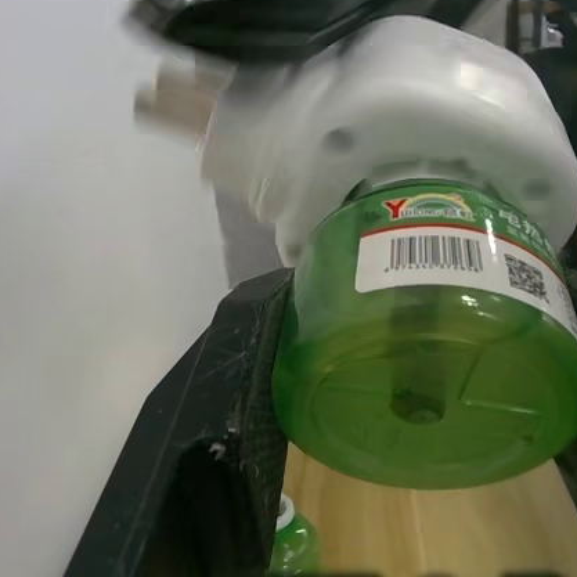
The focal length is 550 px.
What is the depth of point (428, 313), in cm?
6.2
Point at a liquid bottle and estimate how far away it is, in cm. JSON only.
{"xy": [435, 356], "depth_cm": 6.4}
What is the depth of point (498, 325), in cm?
6.2
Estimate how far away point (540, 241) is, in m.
0.08
